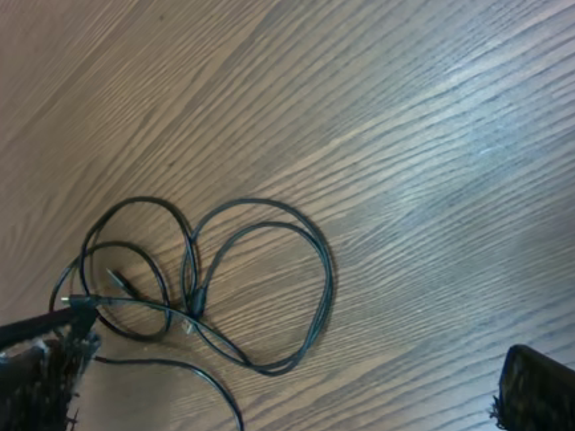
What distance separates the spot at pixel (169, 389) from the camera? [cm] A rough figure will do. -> 44
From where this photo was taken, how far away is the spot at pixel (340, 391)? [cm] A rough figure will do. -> 35
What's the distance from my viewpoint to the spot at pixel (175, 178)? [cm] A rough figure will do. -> 41
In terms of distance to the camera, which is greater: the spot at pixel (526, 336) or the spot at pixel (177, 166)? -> spot at pixel (177, 166)
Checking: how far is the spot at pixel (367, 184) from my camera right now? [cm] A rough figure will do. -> 32
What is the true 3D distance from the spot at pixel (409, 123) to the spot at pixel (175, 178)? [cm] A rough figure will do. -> 22
